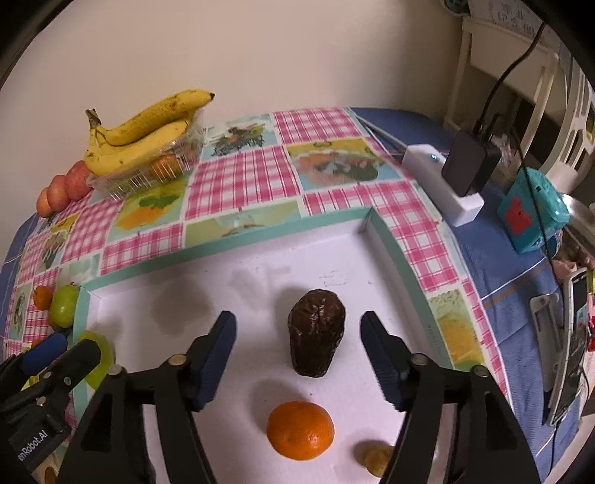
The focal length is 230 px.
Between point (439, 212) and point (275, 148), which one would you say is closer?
point (439, 212)

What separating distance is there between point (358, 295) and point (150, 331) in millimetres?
172

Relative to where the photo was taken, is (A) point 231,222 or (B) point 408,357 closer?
(B) point 408,357

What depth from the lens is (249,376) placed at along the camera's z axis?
5.44 inches

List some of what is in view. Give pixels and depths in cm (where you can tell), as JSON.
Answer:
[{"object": "black adapter", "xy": [470, 164], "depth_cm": 15.7}, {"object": "white power strip", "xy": [443, 185], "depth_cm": 20.0}, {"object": "teal box", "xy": [532, 216]}, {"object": "phone", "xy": [569, 346]}, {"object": "small yellow fruit", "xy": [376, 460]}, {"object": "dark date", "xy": [316, 333], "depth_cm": 12.5}]

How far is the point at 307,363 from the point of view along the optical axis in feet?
0.409

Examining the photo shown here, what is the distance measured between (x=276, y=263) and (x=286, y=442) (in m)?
0.131

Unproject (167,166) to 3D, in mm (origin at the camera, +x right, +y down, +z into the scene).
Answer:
(-168, -116, 246)

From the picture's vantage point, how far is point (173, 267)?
0.566 ft

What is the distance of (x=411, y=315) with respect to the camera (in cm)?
14.6

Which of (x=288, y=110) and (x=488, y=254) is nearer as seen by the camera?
(x=488, y=254)

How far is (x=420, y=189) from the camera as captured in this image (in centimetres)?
21.5

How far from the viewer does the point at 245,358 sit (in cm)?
14.5

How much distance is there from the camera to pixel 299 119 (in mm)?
325

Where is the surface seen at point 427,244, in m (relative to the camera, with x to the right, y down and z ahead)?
(0.120, -0.011, 0.186)

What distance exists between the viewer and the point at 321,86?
32.4 centimetres

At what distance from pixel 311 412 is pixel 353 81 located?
1.538 feet
